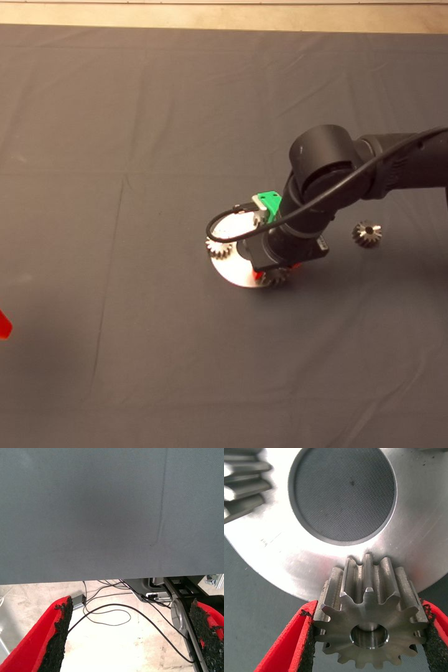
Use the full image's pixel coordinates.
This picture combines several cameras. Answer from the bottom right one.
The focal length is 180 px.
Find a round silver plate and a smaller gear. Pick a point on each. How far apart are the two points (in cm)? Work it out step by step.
Round silver plate: at (433, 518), depth: about 8.9 cm
Smaller gear: at (369, 627), depth: about 8.3 cm
Offset across the image: about 6.1 cm
Depth offset = 8.9 - 8.3 = 0.6 cm
Distance = sqrt(offset across the image^2 + depth offset^2) = sqrt(6.1^2 + 0.6^2) = 6.1 cm
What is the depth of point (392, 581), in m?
0.075
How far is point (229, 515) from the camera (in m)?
0.068
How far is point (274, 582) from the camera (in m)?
0.114
